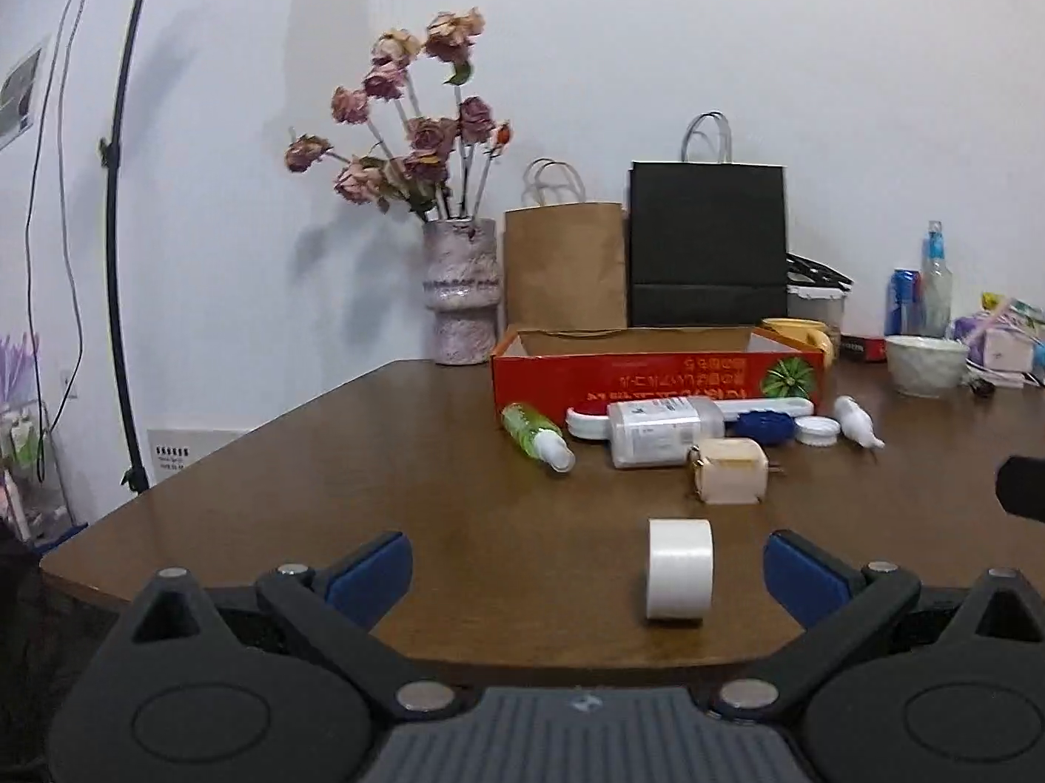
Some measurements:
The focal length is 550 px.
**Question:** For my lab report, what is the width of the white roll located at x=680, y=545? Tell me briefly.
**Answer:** I'd estimate 26 mm.

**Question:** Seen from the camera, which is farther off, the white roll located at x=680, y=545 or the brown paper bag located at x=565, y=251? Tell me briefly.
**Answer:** The brown paper bag is further.

